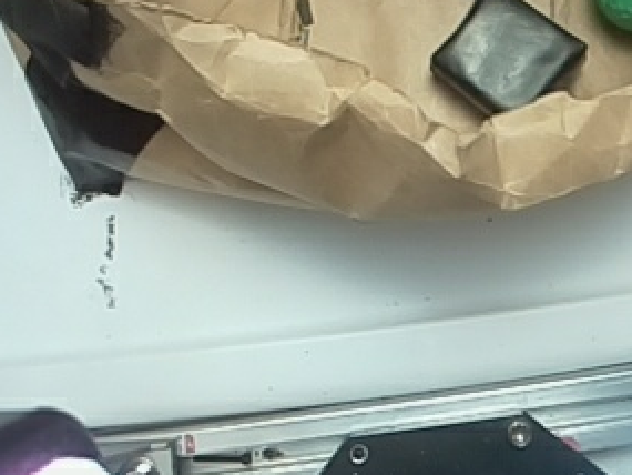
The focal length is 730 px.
Operator: Say which is more distant from the camera: the spot at 109,29 or the spot at 413,63.
Robot: The spot at 413,63 lies farther out.
Operator: Work out how far the spot at 178,460 is from the camera's viewpoint.
Robot: Close to 0.284 m.
Operator: Quick check: how far is the spot at 413,63 from the spot at 178,460?
Robot: approx 0.178 m
Operator: distance from camera to the spot at 522,227?
Robot: Estimated at 0.280 m.
